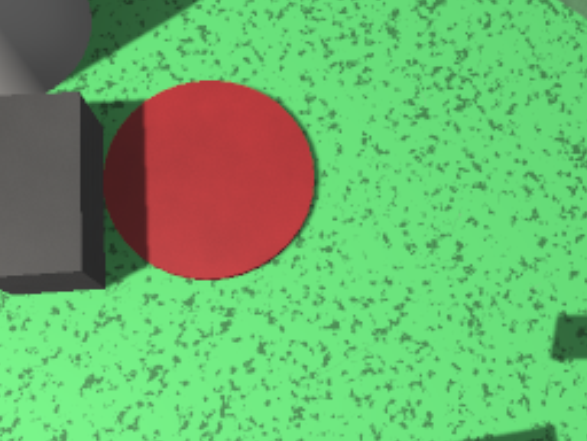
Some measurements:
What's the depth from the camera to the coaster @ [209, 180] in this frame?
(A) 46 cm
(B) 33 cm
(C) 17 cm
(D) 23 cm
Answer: (B)
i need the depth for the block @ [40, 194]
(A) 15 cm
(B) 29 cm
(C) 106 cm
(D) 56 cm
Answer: (B)
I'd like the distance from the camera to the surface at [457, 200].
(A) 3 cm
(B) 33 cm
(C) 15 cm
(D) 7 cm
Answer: (B)
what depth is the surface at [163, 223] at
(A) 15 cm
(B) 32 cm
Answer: (B)
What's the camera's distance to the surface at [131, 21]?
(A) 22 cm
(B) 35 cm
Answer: (B)
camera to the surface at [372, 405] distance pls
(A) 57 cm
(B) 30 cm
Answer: (B)
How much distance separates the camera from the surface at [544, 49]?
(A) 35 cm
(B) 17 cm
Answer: (A)
